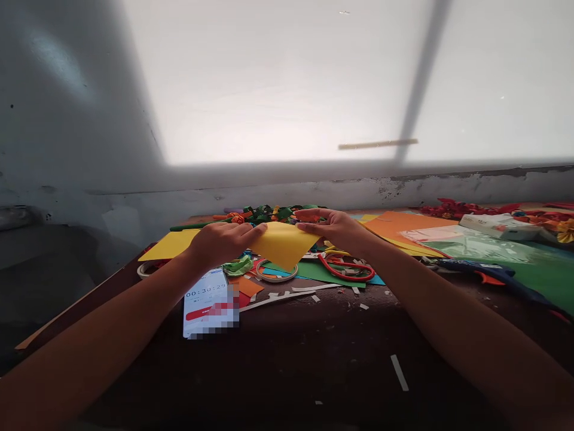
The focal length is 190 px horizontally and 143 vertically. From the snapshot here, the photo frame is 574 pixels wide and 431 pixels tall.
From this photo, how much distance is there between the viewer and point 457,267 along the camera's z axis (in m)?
0.358

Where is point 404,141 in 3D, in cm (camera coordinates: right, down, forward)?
(43.8, -36.7, 72.4)

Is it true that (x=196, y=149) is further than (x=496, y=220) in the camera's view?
Yes

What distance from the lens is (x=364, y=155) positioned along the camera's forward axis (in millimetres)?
739

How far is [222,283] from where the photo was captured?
1.063ft

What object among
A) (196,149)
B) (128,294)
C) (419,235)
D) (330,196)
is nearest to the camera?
(128,294)

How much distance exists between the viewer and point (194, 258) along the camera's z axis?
0.875 ft

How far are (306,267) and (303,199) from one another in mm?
495

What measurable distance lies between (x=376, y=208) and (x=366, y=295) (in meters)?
0.662

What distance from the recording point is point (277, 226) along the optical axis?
1.082 feet

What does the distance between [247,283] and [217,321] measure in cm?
9.4

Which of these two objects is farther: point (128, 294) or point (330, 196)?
point (330, 196)

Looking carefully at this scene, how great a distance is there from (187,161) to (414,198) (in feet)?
3.149

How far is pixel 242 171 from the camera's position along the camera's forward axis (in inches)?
28.58

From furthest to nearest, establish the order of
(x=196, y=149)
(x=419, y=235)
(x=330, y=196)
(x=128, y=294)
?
(x=330, y=196)
(x=196, y=149)
(x=419, y=235)
(x=128, y=294)

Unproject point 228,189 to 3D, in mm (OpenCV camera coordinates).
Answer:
(-240, -138, 751)

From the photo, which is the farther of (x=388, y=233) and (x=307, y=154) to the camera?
(x=307, y=154)

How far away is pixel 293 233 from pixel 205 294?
0.192m

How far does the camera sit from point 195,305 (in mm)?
276

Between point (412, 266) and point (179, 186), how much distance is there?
782 millimetres

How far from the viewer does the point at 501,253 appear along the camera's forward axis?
386mm

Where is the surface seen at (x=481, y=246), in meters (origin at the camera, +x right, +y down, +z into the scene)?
(0.397, 0.085, 0.406)

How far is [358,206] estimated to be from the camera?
86.2 centimetres
